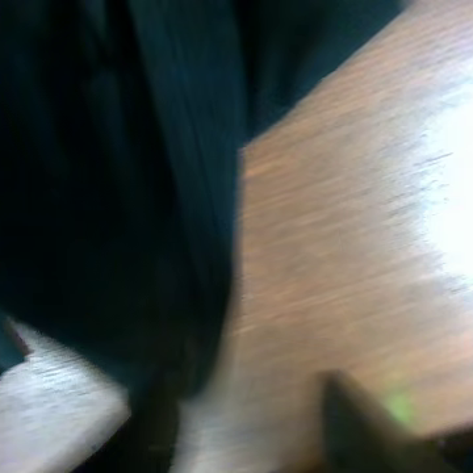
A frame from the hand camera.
- How far should the hand move laterally to line up with the cloth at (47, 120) in cm?
- left 7 cm
- Quick check: fingertips to the cloth, along the approach axis, how far in cm?
- 8 cm
- As the gripper's camera sees it, which way, up or down, to aim at the cloth?
- up
